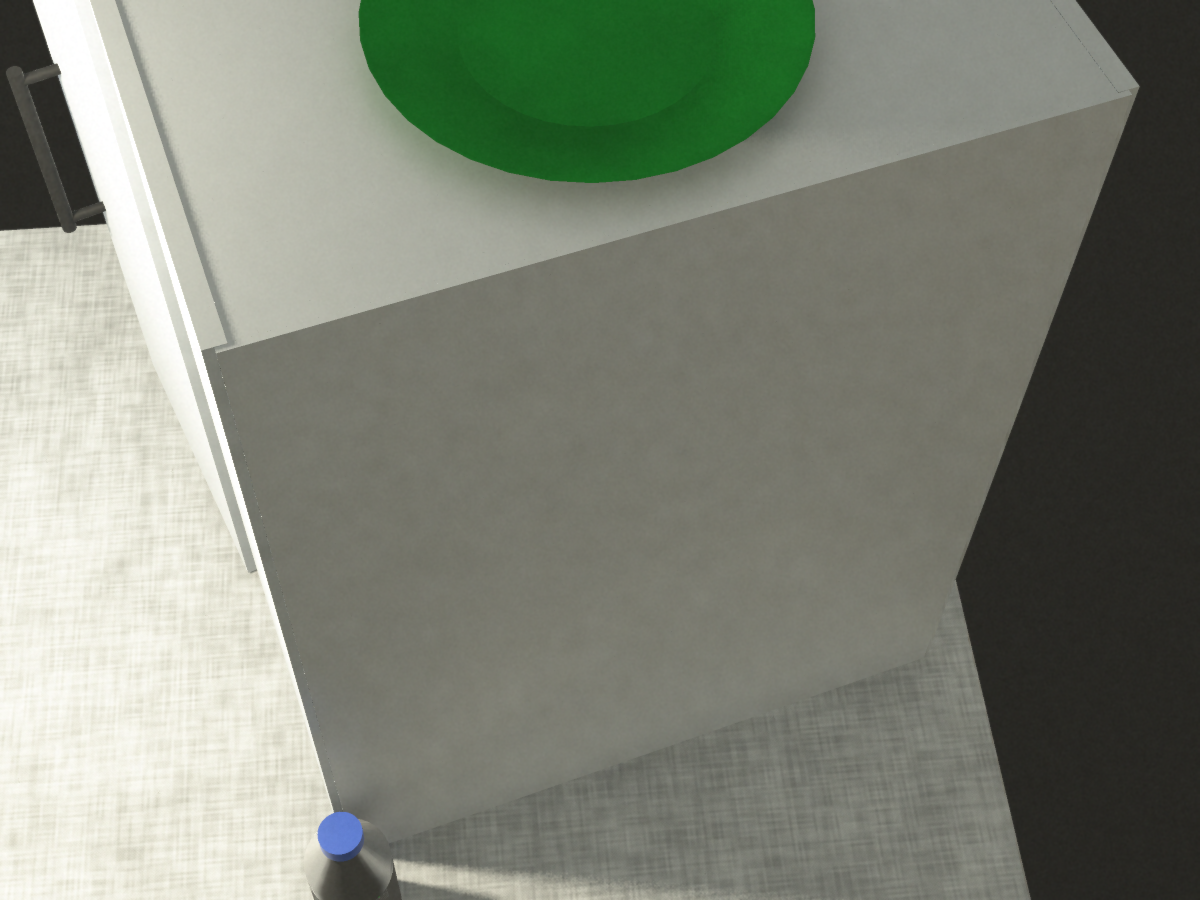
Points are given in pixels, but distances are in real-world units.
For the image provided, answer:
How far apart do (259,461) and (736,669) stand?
535 millimetres

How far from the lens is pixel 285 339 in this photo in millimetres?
824

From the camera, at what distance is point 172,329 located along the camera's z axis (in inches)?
47.68

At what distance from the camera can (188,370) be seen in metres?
1.239

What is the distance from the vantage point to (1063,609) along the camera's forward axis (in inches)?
96.43

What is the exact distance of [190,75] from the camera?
91.0cm

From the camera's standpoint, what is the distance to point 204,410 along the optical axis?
50.47 inches

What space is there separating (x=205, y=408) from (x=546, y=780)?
15.06 inches

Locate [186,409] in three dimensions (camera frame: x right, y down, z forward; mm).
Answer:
(-325, -32, 1401)

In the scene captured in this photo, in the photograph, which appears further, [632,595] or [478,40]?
[632,595]

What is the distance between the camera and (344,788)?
4.084ft

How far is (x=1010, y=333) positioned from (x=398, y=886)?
0.590m

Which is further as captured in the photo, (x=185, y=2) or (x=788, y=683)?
(x=788, y=683)

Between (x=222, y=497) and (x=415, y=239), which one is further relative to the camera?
(x=222, y=497)

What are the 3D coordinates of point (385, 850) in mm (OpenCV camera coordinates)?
(-148, 276, 1227)

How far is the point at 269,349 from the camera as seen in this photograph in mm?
826

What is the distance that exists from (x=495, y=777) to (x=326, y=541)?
0.405m

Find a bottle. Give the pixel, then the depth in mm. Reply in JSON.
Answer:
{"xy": [350, 861], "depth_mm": 1197}
